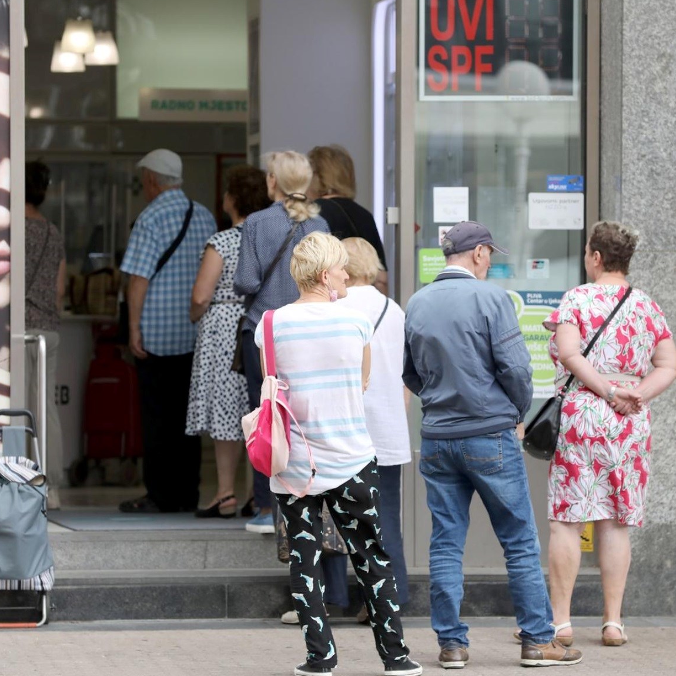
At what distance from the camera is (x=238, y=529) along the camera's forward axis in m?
15.5

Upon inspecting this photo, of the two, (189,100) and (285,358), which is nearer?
(285,358)

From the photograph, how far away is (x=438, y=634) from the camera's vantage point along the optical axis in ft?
39.9

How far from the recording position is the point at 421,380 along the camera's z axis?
1234 cm

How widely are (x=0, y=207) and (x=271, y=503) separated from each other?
1.90 m

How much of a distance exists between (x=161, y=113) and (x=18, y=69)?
13.9 m

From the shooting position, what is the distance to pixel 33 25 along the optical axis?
27.4 metres

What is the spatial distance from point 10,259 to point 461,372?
325 cm

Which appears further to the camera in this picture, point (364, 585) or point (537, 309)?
point (537, 309)

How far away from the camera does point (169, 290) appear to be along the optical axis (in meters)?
16.8

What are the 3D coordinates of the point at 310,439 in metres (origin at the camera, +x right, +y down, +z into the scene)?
(-0.10, 0.37, 11.06)

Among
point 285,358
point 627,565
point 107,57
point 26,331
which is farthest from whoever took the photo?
point 107,57

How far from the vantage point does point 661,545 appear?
14.9 m

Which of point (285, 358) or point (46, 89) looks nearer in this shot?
point (285, 358)

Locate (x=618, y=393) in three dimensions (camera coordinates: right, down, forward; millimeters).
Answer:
(1168, 232, 12634)

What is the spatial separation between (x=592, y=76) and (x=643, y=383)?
2892 millimetres

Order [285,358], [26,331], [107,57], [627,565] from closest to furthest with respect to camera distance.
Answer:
[285,358] → [627,565] → [26,331] → [107,57]

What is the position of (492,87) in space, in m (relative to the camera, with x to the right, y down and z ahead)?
(0.78, -1.26, 15.28)

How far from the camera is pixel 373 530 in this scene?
11.2m

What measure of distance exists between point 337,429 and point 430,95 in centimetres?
446

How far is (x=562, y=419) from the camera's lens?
1279cm

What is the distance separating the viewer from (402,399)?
13227mm

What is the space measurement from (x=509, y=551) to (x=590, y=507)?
3.05 feet
